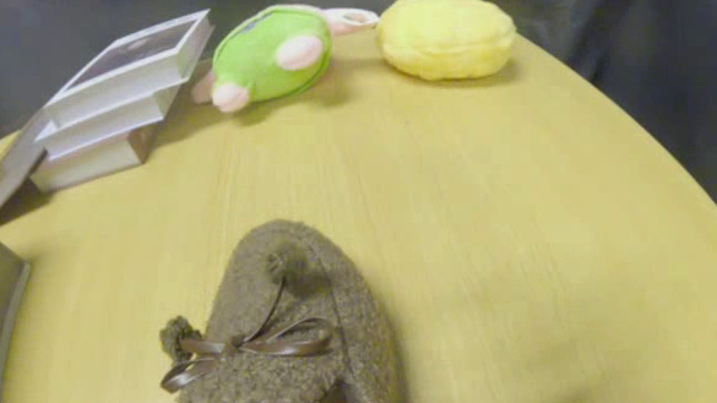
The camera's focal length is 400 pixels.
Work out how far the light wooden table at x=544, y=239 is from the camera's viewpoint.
~0.269 meters
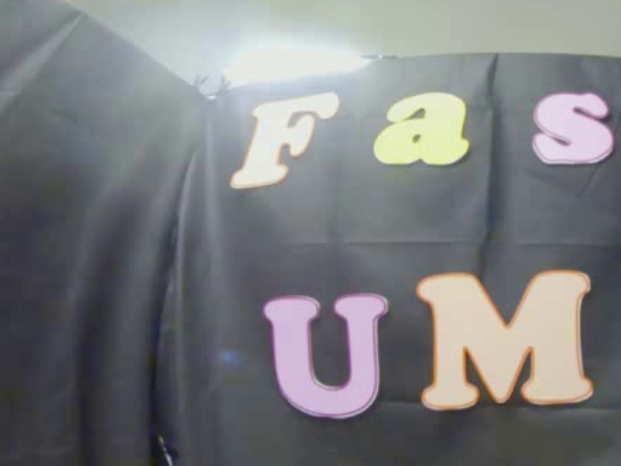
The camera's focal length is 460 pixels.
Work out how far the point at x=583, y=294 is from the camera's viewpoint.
~0.821 meters
